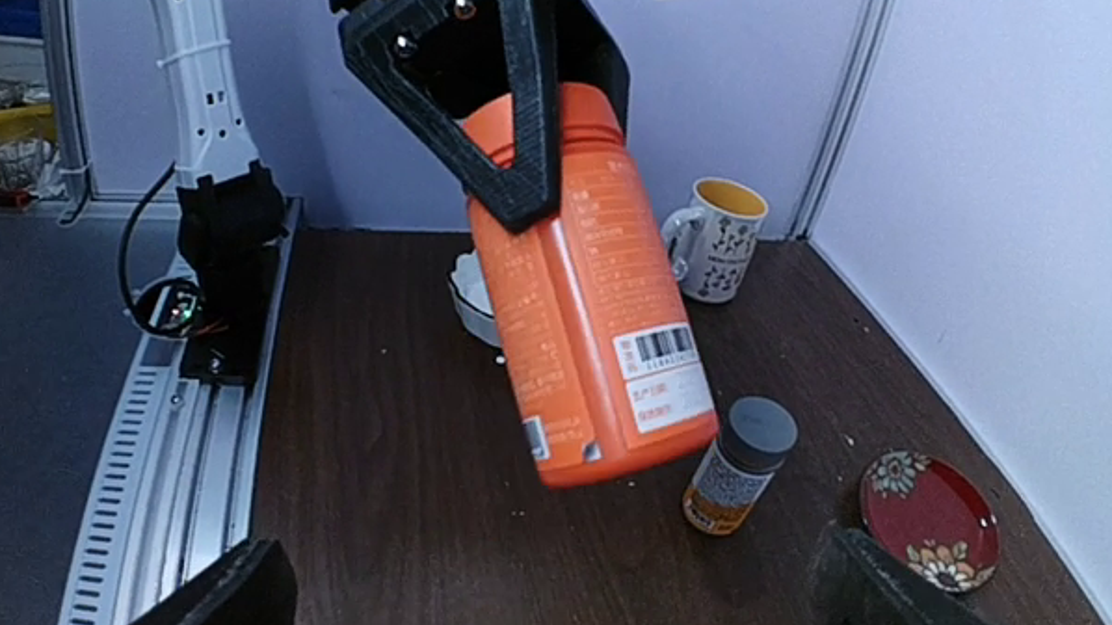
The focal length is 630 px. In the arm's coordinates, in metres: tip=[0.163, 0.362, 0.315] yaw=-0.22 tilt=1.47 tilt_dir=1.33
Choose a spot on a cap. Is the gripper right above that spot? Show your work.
Cap: at (759, 434)
Spot straight below the gripper: below the image
Gap right in the image ~ 0.174 m
Gap up in the image ~ 0.224 m
Image right, in the arm's axes = (cos(yaw), sin(yaw)) = (cos(-0.22), sin(-0.22)) = (0.976, -0.218)
Image up, in the arm's axes = (-sin(yaw), cos(yaw)) = (0.218, 0.976)
Move = gap right * image right + gap up * image up = 0.174 * (0.976, -0.218) + 0.224 * (0.218, 0.976) = (0.219, 0.181) m
Goal = tip + move = (0.163, 0.362) + (0.219, 0.181) = (0.382, 0.543) m
Distance to move = sqrt(0.219**2 + 0.181**2) = 0.284 m
Lined up (within 0.02 m)? 0.284 >= 0.02, so no
